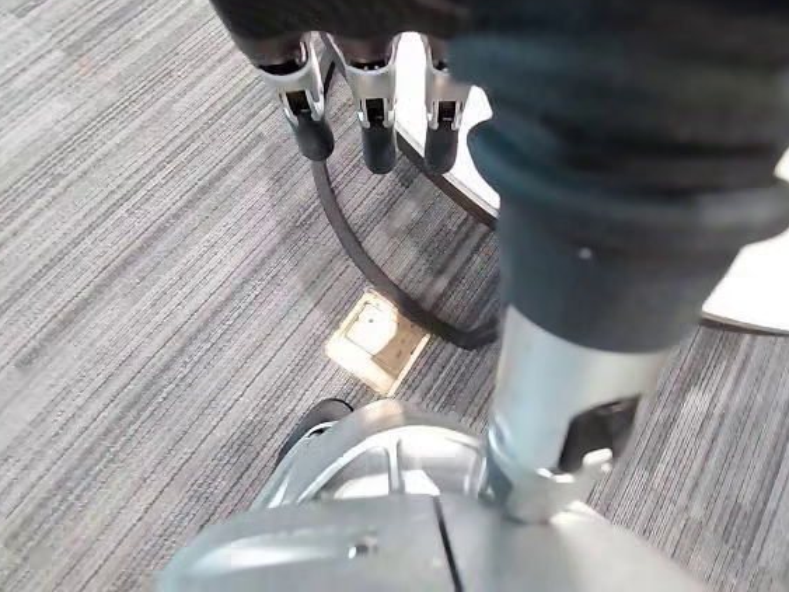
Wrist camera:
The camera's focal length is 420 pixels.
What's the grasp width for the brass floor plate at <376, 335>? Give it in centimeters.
11.3 centimeters
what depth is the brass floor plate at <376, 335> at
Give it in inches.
23.8 inches
